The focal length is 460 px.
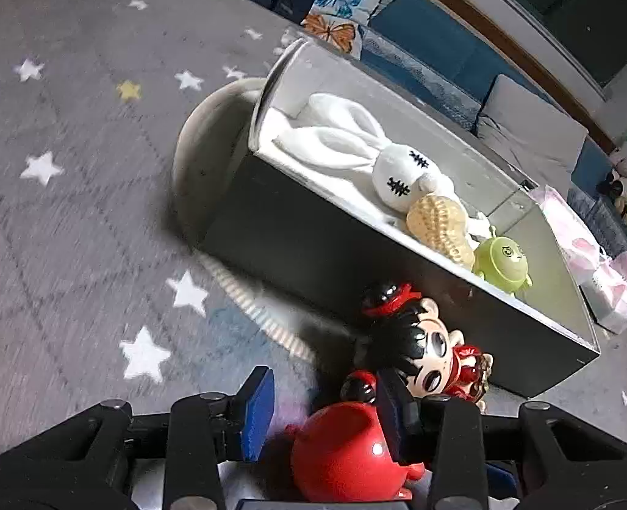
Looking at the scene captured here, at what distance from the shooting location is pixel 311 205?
0.678 feet

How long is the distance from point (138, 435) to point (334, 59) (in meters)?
0.32

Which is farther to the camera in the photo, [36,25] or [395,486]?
[36,25]

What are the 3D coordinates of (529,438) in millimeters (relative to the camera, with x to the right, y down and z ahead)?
(43, 37, 78)

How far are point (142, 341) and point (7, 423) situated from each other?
7.2cm

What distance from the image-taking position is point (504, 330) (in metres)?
0.26

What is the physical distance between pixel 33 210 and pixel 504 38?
2.54 m

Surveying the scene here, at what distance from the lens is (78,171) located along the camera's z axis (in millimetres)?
223

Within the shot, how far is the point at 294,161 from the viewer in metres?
0.33

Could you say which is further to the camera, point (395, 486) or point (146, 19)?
point (146, 19)

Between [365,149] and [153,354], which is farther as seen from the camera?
[365,149]

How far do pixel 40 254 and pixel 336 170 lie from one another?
235mm

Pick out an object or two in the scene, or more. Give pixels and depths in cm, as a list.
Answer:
- doll (420, 352): 20.4 cm
- star-patterned desk (18, 218): 18.5 cm
- white plush rabbit (383, 151): 34.3 cm
- tan ridged shell-like toy (437, 220): 31.6 cm
- red toy (354, 456): 15.5 cm
- container (323, 241): 22.1 cm

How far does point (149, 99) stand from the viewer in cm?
29.4

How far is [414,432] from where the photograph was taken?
0.340 ft

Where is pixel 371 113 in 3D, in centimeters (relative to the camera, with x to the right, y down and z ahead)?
(4.6, -11.3, 34.9)

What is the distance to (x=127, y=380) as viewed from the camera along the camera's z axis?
6.80 inches

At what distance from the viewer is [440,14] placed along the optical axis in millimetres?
1721
